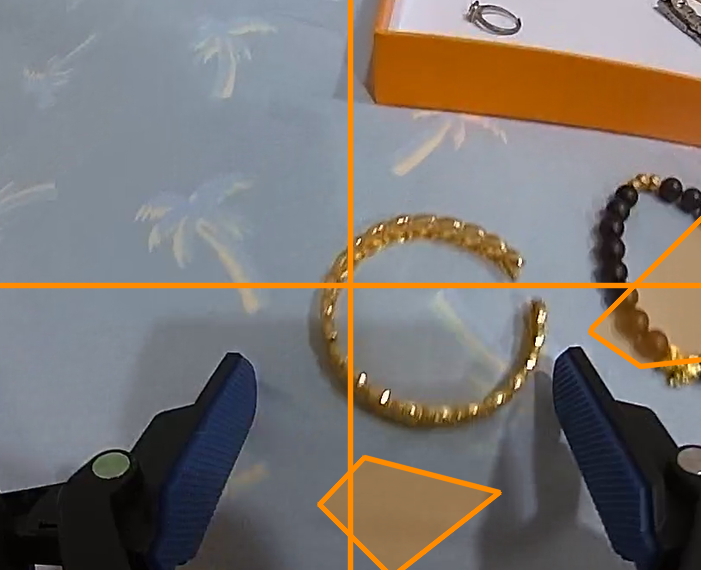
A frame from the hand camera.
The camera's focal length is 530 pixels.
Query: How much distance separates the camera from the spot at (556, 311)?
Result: 13.5 centimeters
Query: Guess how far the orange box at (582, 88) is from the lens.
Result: 15.6 centimeters
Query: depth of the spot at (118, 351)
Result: 13.5 centimeters
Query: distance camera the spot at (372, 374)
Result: 12.9 centimeters
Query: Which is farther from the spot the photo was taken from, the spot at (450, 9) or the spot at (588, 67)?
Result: The spot at (450, 9)
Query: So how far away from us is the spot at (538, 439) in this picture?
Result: 11.7 centimeters
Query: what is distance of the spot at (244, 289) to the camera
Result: 14.4 centimeters
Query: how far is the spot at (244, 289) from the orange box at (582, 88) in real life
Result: 12.6 centimeters
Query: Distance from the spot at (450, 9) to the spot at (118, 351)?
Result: 19.6 centimeters
